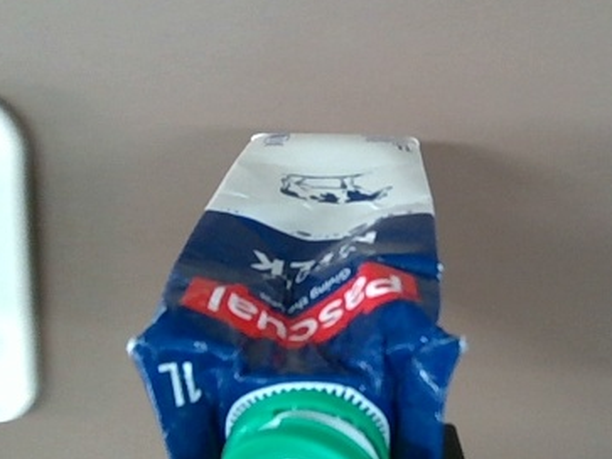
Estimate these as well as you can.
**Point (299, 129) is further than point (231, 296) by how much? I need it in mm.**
Approx. 219 millimetres

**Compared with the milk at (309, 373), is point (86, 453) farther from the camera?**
Yes

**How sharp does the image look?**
The image is somewhat soft and blurry.

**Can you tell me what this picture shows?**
A blue and white Pascual carton with a green cap is seen from above against a plain brownish-grey surface, with a pale rounded object at the left edge.

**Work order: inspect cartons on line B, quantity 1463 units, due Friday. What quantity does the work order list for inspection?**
The work order lists 1463 units.

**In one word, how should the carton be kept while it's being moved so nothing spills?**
Upright

